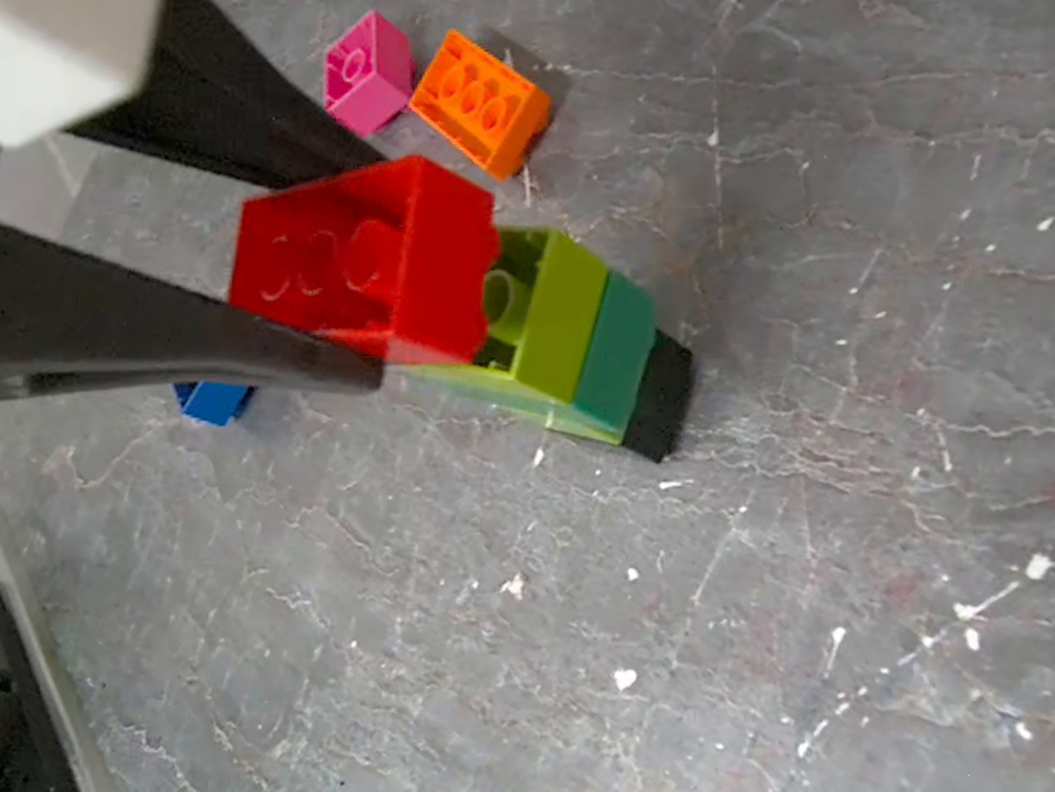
What's the distance to the green block from the camera position? Reply in plain English.
The camera sees the green block at a depth of 220 millimetres.
How far does the camera sit from the red brick? Reply in plain English.
Measured from the camera, the red brick is 185 millimetres away.
Please estimate the real-world length of the red brick, taking its longest visible dimension. Reply in plain English.
The estimated length of the red brick is 52 millimetres.
